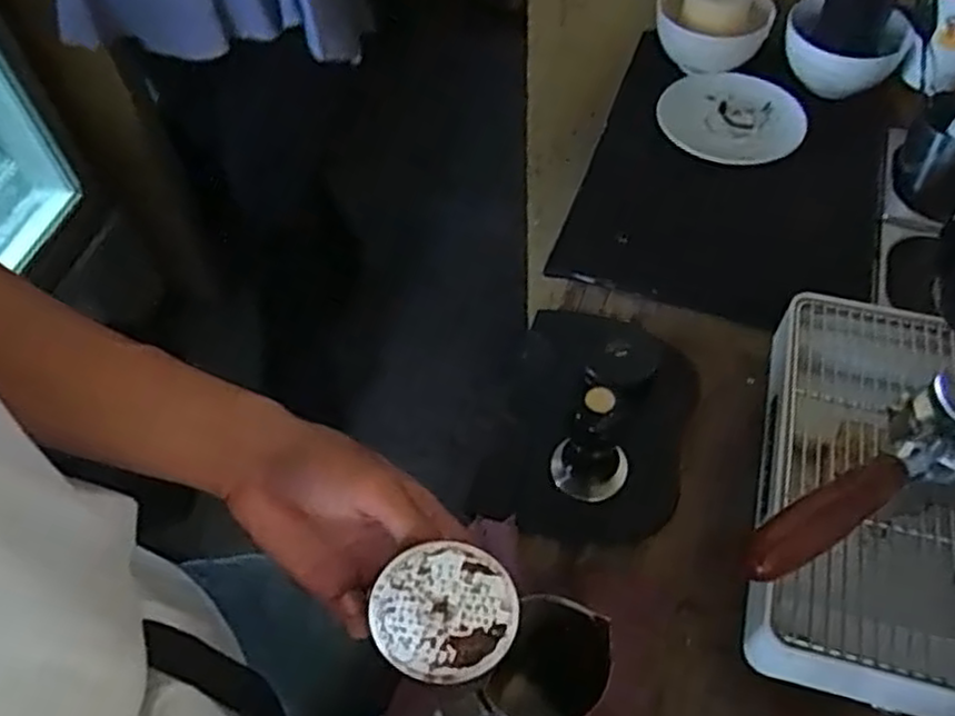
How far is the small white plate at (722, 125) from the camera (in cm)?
84.3
